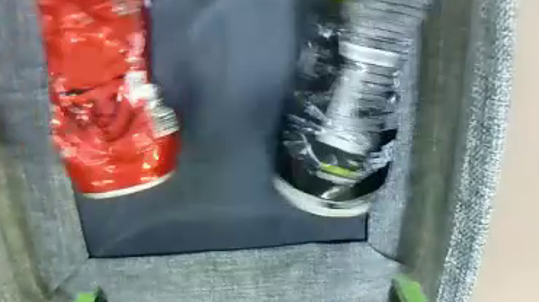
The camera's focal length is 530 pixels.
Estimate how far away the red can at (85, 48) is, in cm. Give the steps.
True span ≈ 3.9 cm
Edge pixels: (47, 56), (147, 37)
Span in the image = √((147 − 47)² + (56 − 37)²) = 102 px
Depth = focal length × true span ÷ span in the image = 530 × 3.9 ÷ 102 = 20.3 cm
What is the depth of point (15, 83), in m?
0.237
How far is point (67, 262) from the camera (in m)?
0.282
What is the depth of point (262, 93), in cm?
25.5
